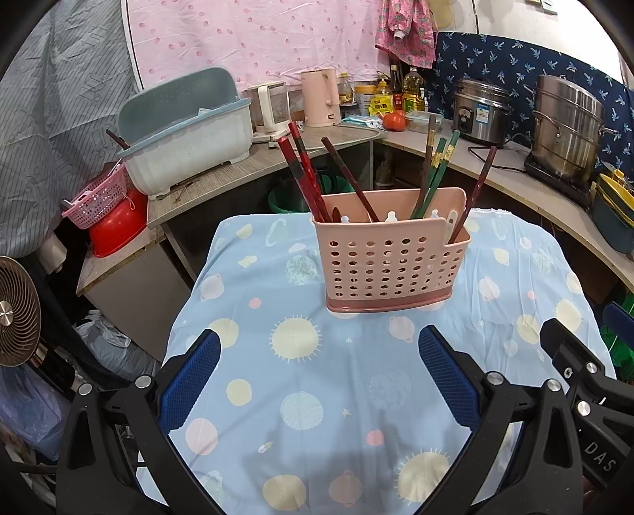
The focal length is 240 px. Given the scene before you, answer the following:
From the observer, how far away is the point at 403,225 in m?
0.226

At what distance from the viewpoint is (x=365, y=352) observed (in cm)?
28.0

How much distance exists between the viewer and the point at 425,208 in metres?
0.259

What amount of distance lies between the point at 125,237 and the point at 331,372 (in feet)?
2.307

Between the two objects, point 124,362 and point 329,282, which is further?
point 124,362

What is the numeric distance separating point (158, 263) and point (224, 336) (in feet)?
1.443

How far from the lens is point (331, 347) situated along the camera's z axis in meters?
0.292

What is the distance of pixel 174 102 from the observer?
0.573m

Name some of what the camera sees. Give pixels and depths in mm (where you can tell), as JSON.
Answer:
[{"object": "white utensil", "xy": [451, 224]}, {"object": "small pink basket", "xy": [97, 202]}, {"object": "tabletop", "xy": [317, 396], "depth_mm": 246}, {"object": "blue-grey dish bin", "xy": [186, 147], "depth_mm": 529}, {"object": "pink perforated holder", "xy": [390, 258], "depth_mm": 258}, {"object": "red basin", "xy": [117, 228], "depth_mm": 553}]

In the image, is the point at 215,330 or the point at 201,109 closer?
the point at 215,330

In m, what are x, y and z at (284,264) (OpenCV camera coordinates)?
(-0.055, 0.011, 0.399)

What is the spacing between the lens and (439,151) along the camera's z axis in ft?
0.793

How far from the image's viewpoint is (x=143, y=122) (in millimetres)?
546

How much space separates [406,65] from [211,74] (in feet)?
3.149

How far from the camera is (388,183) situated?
1.012 m

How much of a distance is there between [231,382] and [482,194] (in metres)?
0.780

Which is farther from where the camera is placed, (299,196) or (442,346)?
(299,196)

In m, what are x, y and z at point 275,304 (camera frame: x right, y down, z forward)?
(-0.062, 0.069, 0.349)
